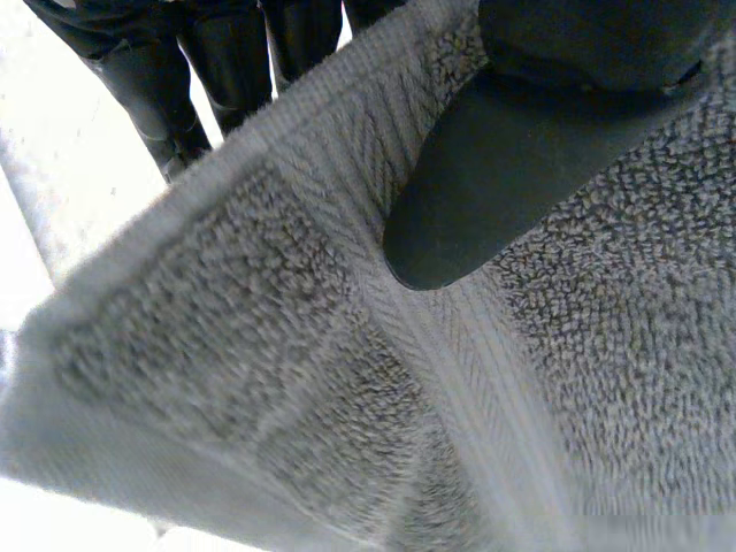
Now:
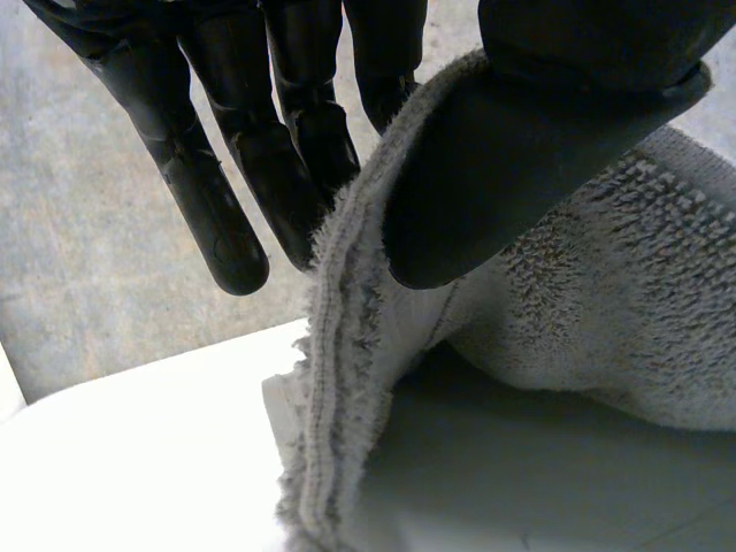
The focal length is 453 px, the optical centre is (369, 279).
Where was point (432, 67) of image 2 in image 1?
hidden
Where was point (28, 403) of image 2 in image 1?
[158, 533]
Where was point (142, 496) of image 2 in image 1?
out of view
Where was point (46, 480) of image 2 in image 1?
out of view
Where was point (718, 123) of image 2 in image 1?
out of view
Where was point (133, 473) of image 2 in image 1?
out of view
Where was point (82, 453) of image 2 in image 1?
out of view
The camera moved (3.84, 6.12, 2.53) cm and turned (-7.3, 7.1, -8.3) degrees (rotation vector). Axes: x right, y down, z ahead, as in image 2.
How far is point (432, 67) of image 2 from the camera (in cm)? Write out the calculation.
Same point in image 1: hidden, so can't triangulate
Estimated depth: about 68.4 cm
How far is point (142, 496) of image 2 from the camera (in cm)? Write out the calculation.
Same point in image 1: out of view, so can't triangulate
Estimated depth: about 29.2 cm
